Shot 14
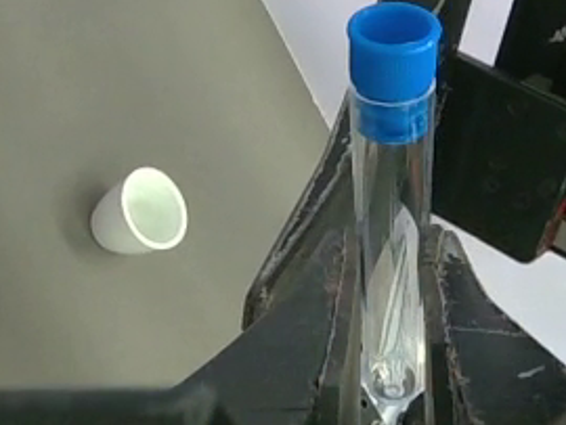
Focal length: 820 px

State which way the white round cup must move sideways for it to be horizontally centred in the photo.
Right
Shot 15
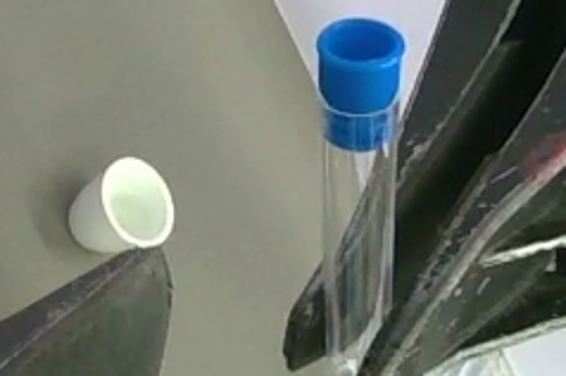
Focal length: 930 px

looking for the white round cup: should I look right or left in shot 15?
Left
